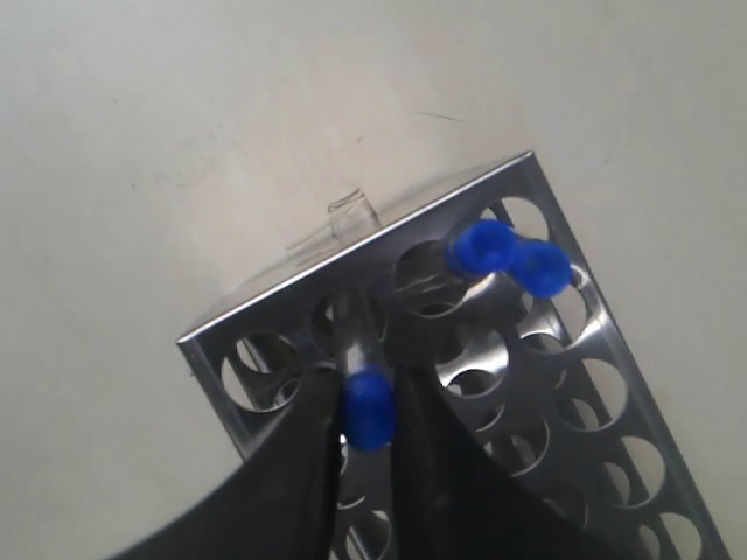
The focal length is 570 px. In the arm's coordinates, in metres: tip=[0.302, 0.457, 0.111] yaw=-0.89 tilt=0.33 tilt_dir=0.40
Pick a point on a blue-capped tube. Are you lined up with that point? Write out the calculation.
Blue-capped tube: pixel (368, 411)
Going straight down, the gripper lands at: (369, 409)
Error right in the picture ≈ -0.001 m
Error up in the picture ≈ 0.002 m
Picture right, in the arm's axes = (cos(yaw), sin(yaw)) = (cos(-0.89), sin(-0.89)) = (0.629, -0.777)
Picture up, in the arm's axes = (-sin(yaw), cos(yaw)) = (0.777, 0.629)
Move = error right × picture right + error up × picture up = -0.001 × (0.629, -0.777) + 0.002 × (0.777, 0.629) = (0.001, 0.002) m
Target = tip + move = (0.302, 0.457) + (0.001, 0.002) = (0.303, 0.459) m
Distance to move = √(0.001² + 0.002²) = 0.002 m
Lined up (within 0.02 m)? 0.002 < 0.02, so yes
